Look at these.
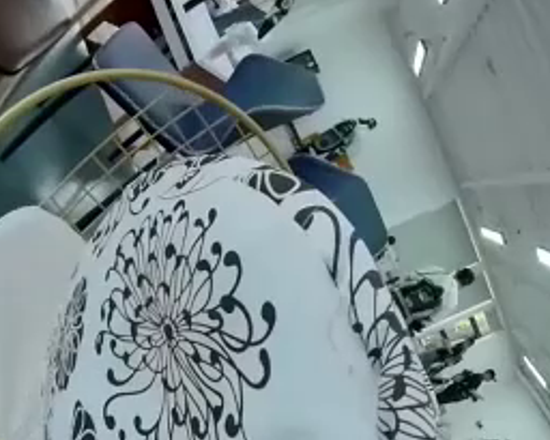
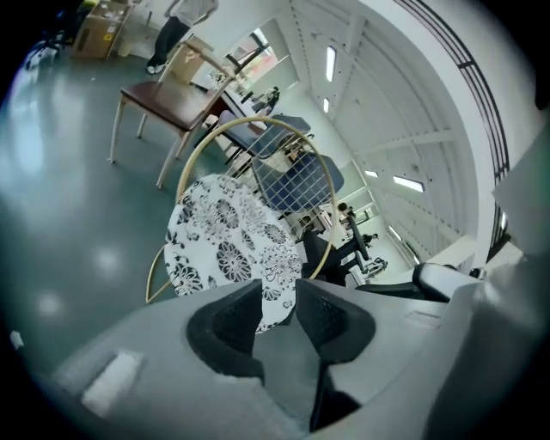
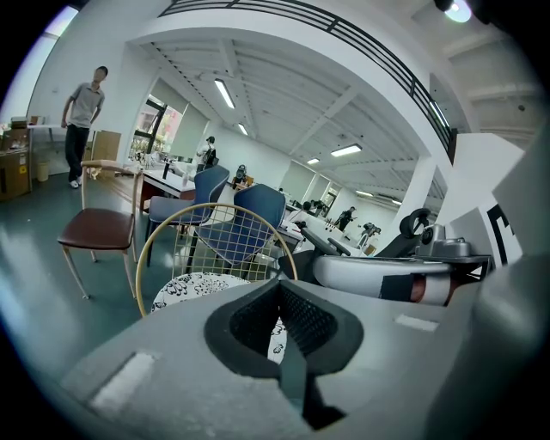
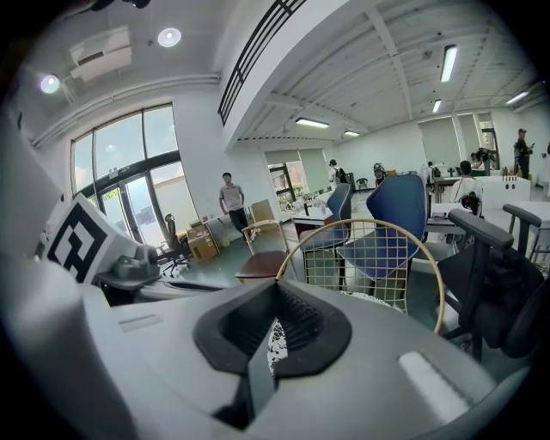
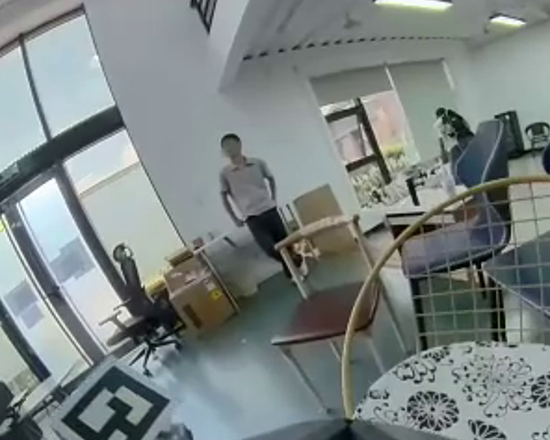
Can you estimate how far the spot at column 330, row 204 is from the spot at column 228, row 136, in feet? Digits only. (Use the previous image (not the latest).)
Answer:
9.4
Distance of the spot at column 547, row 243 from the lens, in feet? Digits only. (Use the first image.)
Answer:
10.1
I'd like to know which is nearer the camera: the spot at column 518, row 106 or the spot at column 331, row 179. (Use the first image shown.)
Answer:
spot at column 331, row 179
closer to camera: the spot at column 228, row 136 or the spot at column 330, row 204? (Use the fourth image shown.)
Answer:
spot at column 330, row 204
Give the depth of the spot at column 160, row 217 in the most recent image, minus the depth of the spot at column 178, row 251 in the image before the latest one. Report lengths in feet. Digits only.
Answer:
4.1
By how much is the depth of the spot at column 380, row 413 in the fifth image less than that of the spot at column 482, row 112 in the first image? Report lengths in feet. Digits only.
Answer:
11.9
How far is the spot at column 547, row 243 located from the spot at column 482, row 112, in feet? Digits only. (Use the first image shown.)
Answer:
6.6
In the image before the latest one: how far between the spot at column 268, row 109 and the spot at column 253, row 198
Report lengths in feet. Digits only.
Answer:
7.6
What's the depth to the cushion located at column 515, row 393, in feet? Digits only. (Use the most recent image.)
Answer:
0.8
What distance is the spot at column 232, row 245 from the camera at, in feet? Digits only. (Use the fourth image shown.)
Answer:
9.4
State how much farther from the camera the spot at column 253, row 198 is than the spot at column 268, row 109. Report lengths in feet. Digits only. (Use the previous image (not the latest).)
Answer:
4.9
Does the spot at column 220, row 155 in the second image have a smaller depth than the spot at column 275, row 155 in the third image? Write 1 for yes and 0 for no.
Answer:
1
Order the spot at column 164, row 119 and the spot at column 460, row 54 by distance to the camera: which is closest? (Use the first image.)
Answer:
spot at column 164, row 119
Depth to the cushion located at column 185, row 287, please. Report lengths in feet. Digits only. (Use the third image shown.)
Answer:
1.1
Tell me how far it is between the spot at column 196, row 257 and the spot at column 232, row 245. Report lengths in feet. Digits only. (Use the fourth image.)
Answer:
2.7
